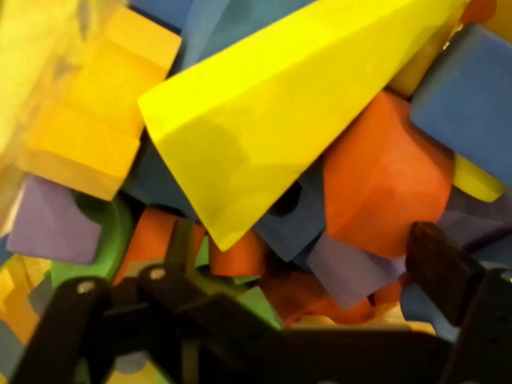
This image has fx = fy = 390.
With the yellow block near (x=247, y=115) as the reference, the smooth orange-red foam-like block near (x=390, y=167) lies to the right in the picture.
compared to the smooth orange-red foam-like block near (x=390, y=167), the blue block near (x=492, y=99) is more to the right in this shot.
the on-screen vertical direction for getting the blue block near (x=492, y=99) to the smooth orange-red foam-like block near (x=390, y=167) is down
